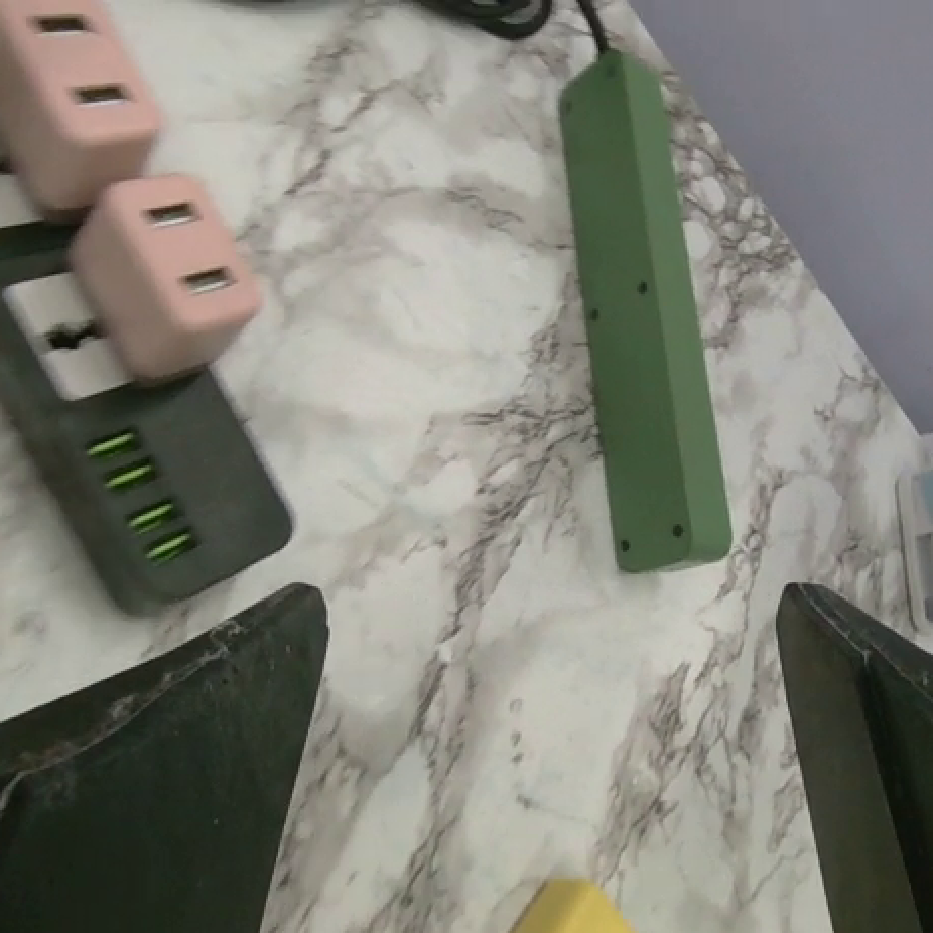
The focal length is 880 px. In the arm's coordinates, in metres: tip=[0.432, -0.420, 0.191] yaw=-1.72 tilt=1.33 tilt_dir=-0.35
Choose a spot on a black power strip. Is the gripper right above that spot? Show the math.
Black power strip: at (142, 452)
Going straight down, the gripper lands at: (224, 714)
Gap right in the image ≈ -0.045 m
Gap up in the image ≈ 0.063 m
Image right, in the arm's axes = (cos(yaw), sin(yaw)) = (cos(-1.72), sin(-1.72)) = (-0.149, -0.989)
Image up, in the arm's axes = (-sin(yaw), cos(yaw)) = (0.989, -0.149)
Move = gap right * image right + gap up * image up = -0.045 * (-0.149, -0.989) + 0.063 * (0.989, -0.149) = (0.069, 0.035) m
Target = tip + move = (0.432, -0.420) + (0.069, 0.035) = (0.501, -0.385) m
Distance to move = sqrt(0.069^2 + 0.035^2) = 0.077 m
Lined up (within 0.02 m)? 0.077 >= 0.02, so no
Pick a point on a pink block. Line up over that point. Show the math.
Pink block: at (65, 101)
Going straight down, the gripper lands at: (224, 714)
Gap right in the image ≈ -0.085 m
Gap up in the image ≈ 0.125 m
Image right, in the arm's axes = (cos(yaw), sin(yaw)) = (cos(-1.72), sin(-1.72)) = (-0.149, -0.989)
Image up, in the arm's axes = (-sin(yaw), cos(yaw)) = (0.989, -0.149)
Move = gap right * image right + gap up * image up = -0.085 * (-0.149, -0.989) + 0.125 * (0.989, -0.149) = (0.136, 0.065) m
Target = tip + move = (0.432, -0.420) + (0.136, 0.065) = (0.568, -0.355) m
Distance to move = sqrt(0.136^2 + 0.065^2) = 0.151 m
Lined up before the move (within 0.02 m)? 0.151 >= 0.02, so no
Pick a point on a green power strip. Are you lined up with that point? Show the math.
Green power strip: at (629, 222)
Going straight down, the gripper lands at: (224, 714)
Gap right in the image ≈ 0.133 m
Gap up in the image ≈ 0.228 m
Image right, in the arm's axes = (cos(yaw), sin(yaw)) = (cos(-1.72), sin(-1.72)) = (-0.149, -0.989)
Image up, in the arm's axes = (-sin(yaw), cos(yaw)) = (0.989, -0.149)
Move = gap right * image right + gap up * image up = 0.133 * (-0.149, -0.989) + 0.228 * (0.989, -0.149) = (0.206, -0.166) m
Target = tip + move = (0.432, -0.420) + (0.206, -0.166) = (0.638, -0.586) m
Distance to move = sqrt(0.206^2 + (-0.166)^2) = 0.265 m
Lined up (within 0.02 m)? 0.265 >= 0.02, so no
